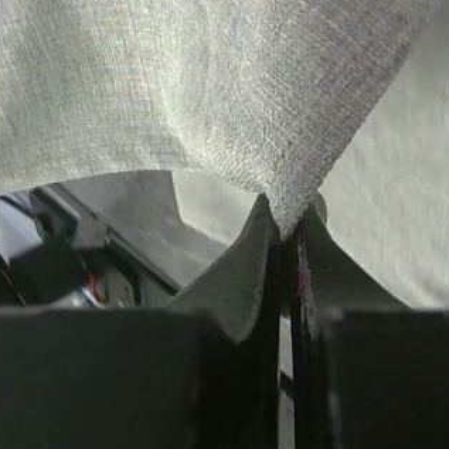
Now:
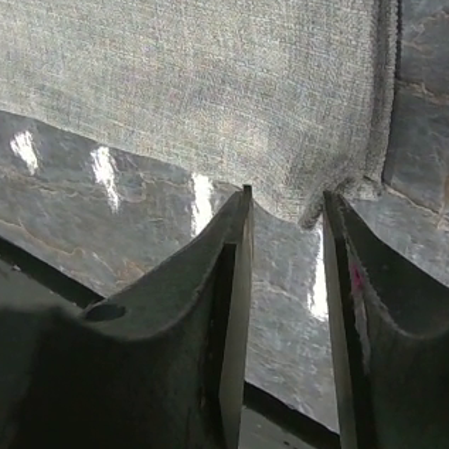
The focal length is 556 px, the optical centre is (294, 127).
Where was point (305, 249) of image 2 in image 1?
out of view
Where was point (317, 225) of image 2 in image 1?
out of view
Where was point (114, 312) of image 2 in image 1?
on the gripper
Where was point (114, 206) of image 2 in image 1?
hidden
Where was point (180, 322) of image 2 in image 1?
on the gripper
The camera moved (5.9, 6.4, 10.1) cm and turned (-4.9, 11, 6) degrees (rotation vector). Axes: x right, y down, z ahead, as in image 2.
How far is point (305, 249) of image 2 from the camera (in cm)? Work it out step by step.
Same point in image 1: out of view, so can't triangulate
Depth ≈ 19.7 cm
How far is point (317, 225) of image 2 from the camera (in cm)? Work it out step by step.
Same point in image 1: out of view, so can't triangulate
Depth ≈ 18.7 cm
